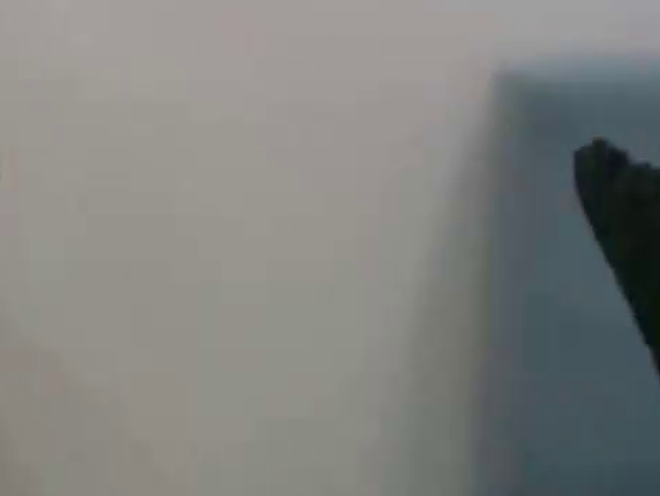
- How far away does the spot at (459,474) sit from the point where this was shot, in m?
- 0.96 meters
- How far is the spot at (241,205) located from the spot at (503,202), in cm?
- 31 centimeters
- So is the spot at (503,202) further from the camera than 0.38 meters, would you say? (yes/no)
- Yes
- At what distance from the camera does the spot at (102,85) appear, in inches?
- 33 inches
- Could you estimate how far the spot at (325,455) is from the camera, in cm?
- 95 centimeters
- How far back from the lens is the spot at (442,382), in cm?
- 94 centimeters
